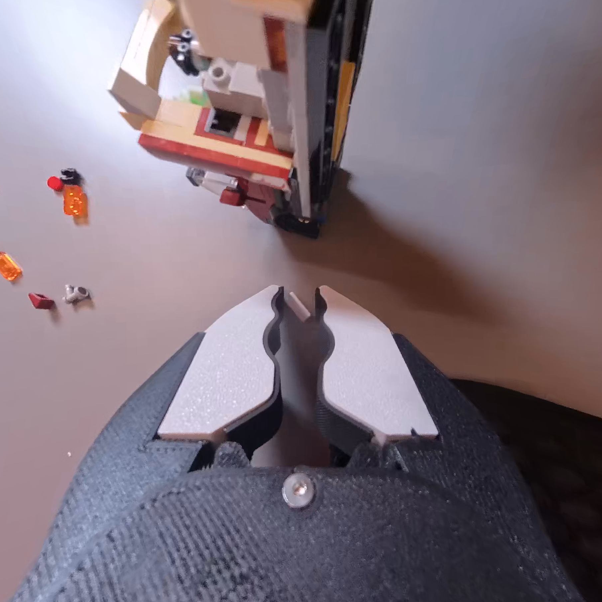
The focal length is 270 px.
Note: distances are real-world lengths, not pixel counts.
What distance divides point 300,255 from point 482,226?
0.331 feet

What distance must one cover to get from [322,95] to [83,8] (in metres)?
0.239

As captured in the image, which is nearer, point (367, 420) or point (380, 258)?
point (367, 420)

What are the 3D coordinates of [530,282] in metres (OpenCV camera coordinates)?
(0.122, -0.010, 0.143)

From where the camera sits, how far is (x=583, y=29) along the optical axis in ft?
0.515

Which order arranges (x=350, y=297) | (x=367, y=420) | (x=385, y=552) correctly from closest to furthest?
(x=385, y=552) → (x=367, y=420) → (x=350, y=297)

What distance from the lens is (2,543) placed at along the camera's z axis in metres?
0.140

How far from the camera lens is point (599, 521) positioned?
0.110 metres

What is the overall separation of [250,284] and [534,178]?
0.167m

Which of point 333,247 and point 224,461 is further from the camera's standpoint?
point 333,247

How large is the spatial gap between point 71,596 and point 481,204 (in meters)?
0.198

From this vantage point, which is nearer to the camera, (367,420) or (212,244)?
(367,420)

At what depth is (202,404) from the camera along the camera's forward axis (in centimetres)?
6.9

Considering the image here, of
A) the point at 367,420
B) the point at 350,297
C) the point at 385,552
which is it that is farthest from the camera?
the point at 350,297

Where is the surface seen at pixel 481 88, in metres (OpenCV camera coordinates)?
(0.103, -0.121, 0.156)

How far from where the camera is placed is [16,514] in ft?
0.465

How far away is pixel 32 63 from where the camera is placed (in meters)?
0.173

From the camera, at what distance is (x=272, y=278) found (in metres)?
0.151

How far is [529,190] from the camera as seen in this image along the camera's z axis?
148mm

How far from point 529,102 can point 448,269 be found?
107 millimetres

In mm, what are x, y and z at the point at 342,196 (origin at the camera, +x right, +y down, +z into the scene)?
(24, -59, 154)

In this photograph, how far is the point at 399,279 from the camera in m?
0.147

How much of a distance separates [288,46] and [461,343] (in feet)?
0.477
